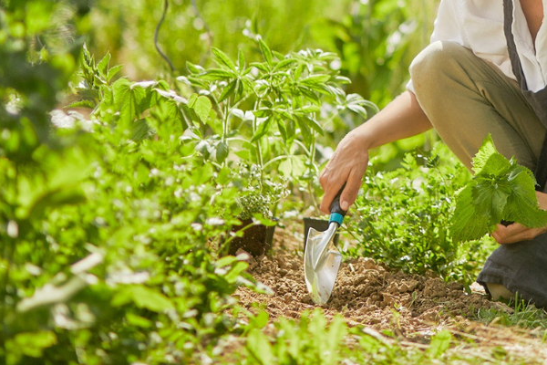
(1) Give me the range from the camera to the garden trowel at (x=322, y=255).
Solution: around 197.7 centimetres
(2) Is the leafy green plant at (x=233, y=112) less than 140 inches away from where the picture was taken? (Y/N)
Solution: Y
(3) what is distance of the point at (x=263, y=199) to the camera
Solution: around 207.6 centimetres
